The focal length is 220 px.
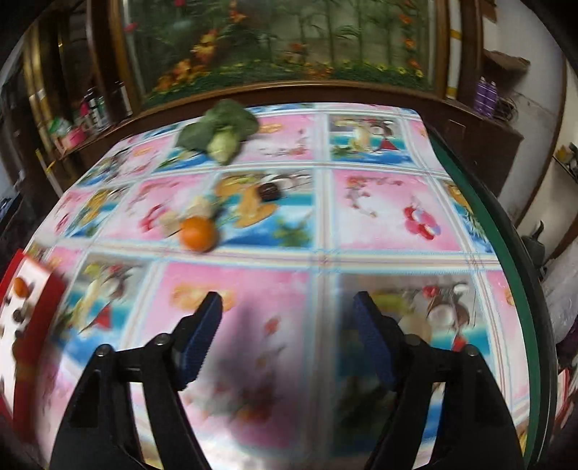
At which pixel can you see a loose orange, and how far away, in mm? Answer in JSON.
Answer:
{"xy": [199, 233], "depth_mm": 162}

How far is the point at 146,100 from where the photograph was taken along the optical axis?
94.8cm

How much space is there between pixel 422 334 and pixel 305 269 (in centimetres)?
9.4

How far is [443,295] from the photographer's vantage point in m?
0.129

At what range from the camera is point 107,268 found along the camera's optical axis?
17.1cm

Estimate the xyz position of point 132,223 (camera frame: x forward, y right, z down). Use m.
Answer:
(0.213, -0.179, -0.017)

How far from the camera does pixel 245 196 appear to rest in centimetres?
22.3

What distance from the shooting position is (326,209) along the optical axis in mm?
199

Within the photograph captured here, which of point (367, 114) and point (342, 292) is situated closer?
point (342, 292)

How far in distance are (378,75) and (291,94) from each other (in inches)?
17.31

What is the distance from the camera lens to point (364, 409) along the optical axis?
3.53 inches

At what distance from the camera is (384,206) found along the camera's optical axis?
197 millimetres

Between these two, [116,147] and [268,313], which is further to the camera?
[116,147]

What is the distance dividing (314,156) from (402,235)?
0.509 ft

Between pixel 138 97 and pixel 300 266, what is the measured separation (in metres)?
1.460

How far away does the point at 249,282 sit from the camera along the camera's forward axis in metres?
0.154

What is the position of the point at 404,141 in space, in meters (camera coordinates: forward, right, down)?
(0.280, 0.177, -0.146)

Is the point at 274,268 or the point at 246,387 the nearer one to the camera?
the point at 246,387

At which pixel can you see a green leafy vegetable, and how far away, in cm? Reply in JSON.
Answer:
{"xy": [222, 133], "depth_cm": 26.3}
